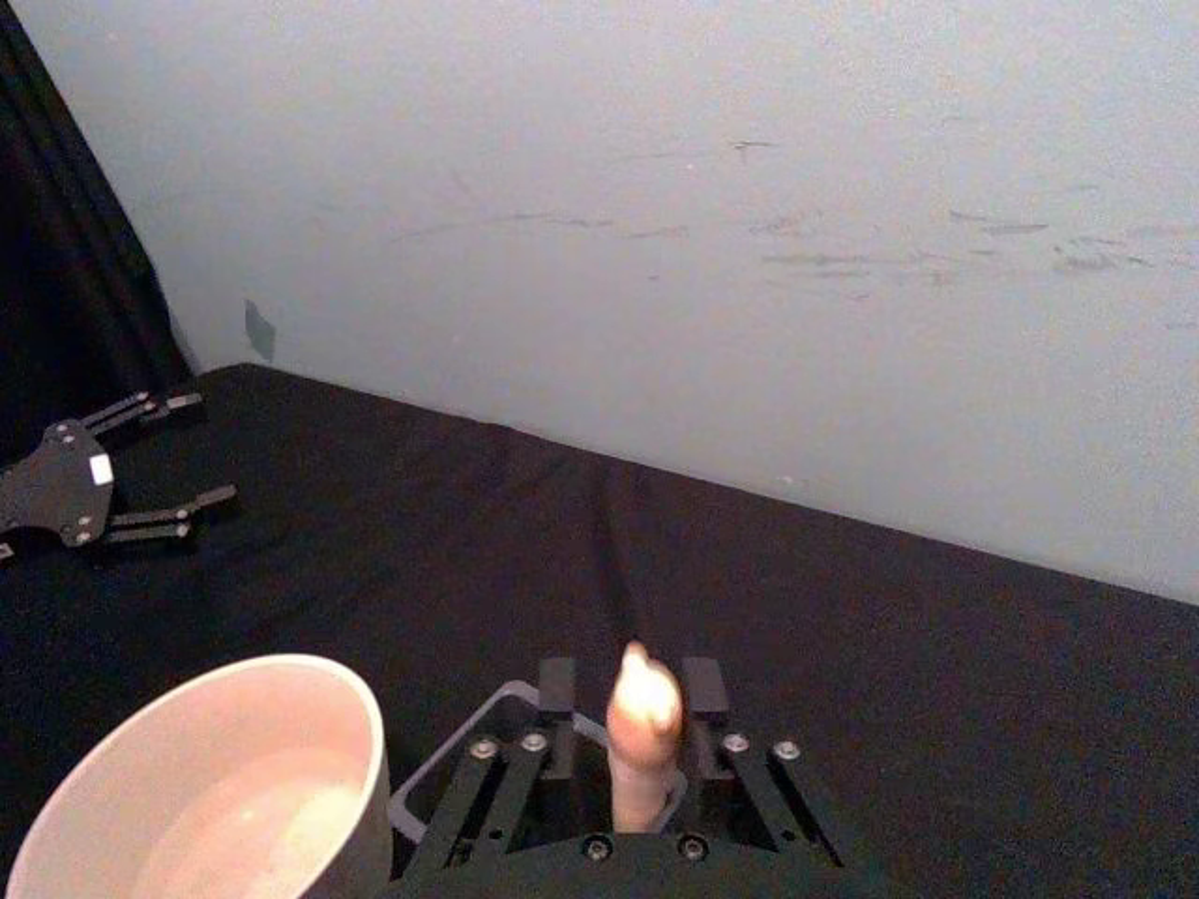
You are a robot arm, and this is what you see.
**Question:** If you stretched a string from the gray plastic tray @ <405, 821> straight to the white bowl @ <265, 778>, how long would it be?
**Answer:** Approx. 68 mm

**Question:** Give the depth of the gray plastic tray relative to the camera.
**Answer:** Approx. 320 mm

